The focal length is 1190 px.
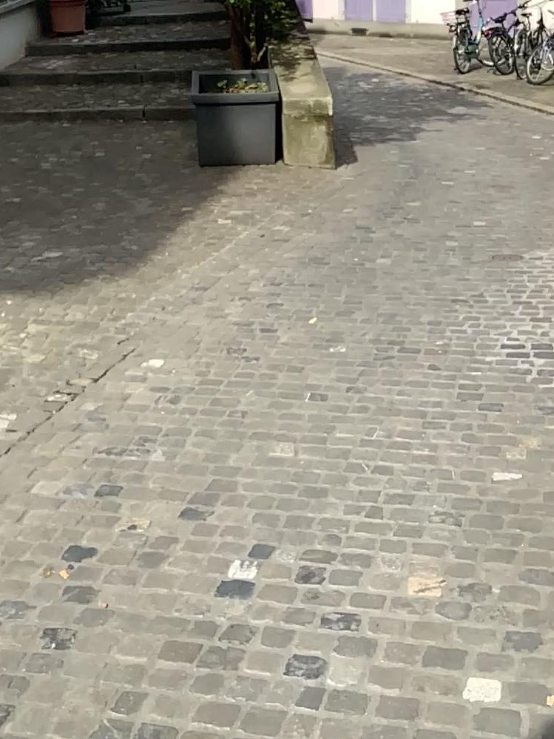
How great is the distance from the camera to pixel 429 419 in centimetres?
421

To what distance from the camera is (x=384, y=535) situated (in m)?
3.38

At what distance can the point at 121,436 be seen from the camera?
13.7ft

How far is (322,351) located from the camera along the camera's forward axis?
496 centimetres

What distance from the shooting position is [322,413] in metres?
4.30

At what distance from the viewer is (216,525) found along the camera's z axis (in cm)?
349

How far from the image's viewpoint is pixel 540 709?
260 cm

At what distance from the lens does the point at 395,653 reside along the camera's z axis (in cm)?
282

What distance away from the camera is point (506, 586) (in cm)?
309
